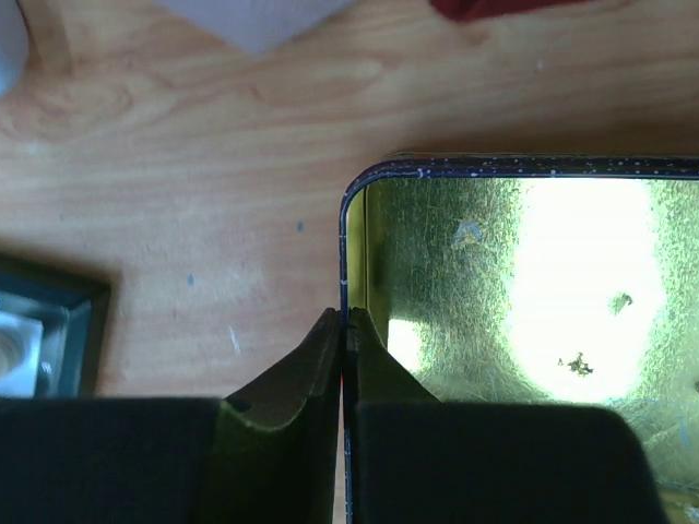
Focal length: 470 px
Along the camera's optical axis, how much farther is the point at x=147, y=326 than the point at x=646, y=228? 25 mm
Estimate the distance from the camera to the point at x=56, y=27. 150 mm
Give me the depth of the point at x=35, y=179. 164 mm
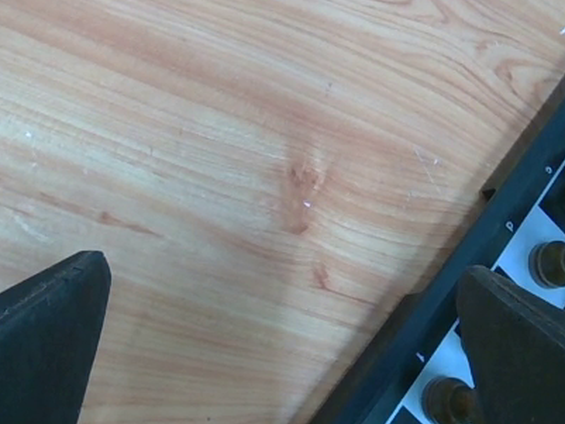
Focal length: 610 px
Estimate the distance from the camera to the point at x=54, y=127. 194 mm
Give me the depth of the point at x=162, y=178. 203 mm
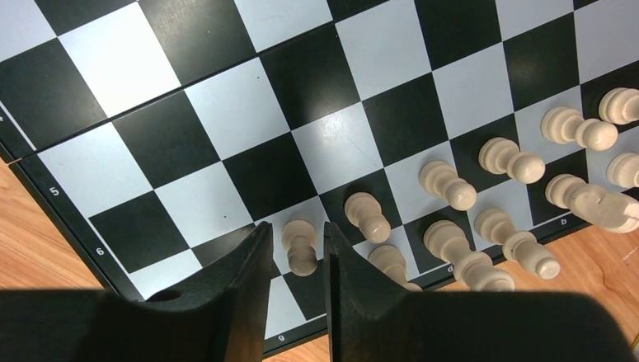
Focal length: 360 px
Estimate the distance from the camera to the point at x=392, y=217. 168 mm
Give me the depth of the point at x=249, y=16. 130 mm
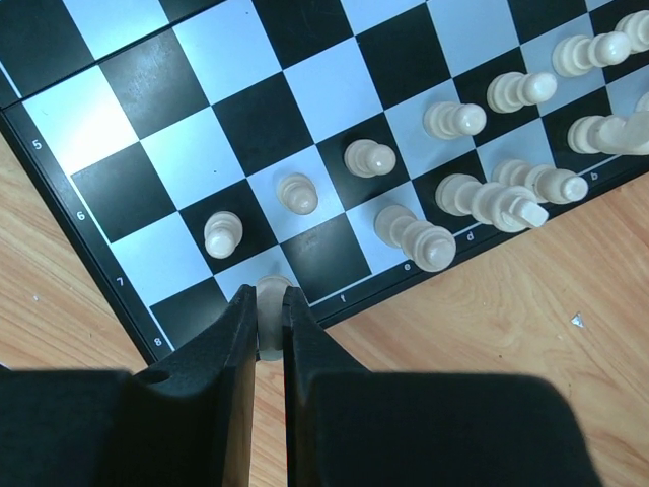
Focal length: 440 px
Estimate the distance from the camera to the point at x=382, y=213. 190 mm
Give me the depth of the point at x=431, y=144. 189 mm
